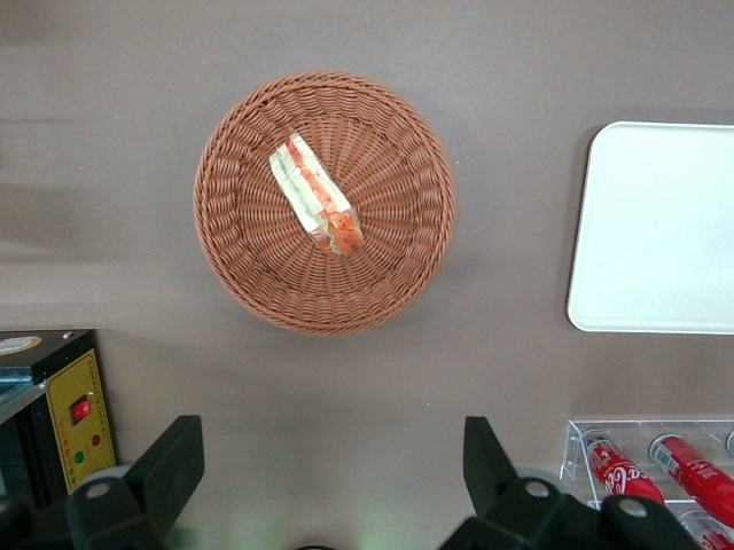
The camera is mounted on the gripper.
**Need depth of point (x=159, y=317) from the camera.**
The distance from the camera to point (x=159, y=317) is 58.5 centimetres.

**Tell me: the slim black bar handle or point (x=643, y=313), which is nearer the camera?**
There isn't a slim black bar handle in this view.

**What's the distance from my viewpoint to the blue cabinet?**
There isn't a blue cabinet in this view.

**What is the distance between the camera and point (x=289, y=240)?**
The distance from the camera to point (x=289, y=240) is 55.2 centimetres.

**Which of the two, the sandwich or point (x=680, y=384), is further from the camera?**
As for the sandwich and point (x=680, y=384), the farther away is point (x=680, y=384).

